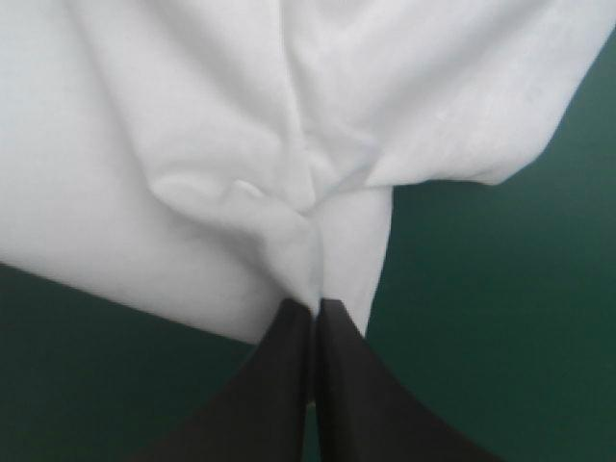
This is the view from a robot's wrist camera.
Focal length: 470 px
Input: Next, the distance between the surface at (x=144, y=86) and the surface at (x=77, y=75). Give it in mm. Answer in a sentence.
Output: The surface at (x=77, y=75) lies at a distance from the surface at (x=144, y=86) of about 20 millimeters.
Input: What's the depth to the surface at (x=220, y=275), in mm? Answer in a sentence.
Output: The distance between the camera and the surface at (x=220, y=275) comes out to 138 millimeters.
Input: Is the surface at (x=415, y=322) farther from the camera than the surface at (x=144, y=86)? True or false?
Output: True.
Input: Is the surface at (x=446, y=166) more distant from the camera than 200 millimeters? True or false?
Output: False.
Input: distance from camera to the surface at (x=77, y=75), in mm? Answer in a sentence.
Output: The picture puts the surface at (x=77, y=75) at a depth of 129 millimeters.
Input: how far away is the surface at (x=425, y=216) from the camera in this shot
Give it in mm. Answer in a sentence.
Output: Along the camera's viewing axis, the surface at (x=425, y=216) is 149 millimeters out.
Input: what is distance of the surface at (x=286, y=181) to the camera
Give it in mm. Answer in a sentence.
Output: The distance between the camera and the surface at (x=286, y=181) comes out to 127 millimeters.
